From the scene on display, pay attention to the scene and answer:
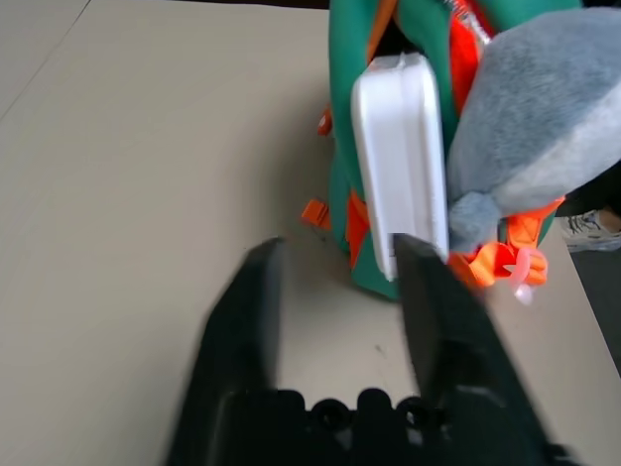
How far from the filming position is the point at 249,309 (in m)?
0.089

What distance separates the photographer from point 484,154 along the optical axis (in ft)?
0.502

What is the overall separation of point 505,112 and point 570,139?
2.4 centimetres

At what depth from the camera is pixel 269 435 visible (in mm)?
61

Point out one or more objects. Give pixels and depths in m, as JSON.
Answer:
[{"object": "pencil case", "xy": [402, 159], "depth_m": 0.143}]

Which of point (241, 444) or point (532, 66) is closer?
point (241, 444)

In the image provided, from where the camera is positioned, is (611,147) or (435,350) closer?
(435,350)

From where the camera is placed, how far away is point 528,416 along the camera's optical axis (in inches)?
2.41

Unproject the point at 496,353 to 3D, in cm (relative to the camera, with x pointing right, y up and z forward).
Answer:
(3.4, -2.2, 7.2)

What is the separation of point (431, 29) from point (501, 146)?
64mm

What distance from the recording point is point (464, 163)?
0.160 metres

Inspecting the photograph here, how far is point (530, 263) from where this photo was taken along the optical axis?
0.253 m

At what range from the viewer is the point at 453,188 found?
167 millimetres

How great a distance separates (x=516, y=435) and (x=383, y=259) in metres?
0.096

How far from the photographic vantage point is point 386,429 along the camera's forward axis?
0.199 ft

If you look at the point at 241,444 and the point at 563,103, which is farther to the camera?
the point at 563,103

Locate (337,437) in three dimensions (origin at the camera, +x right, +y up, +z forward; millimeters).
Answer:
(4, -32, 60)
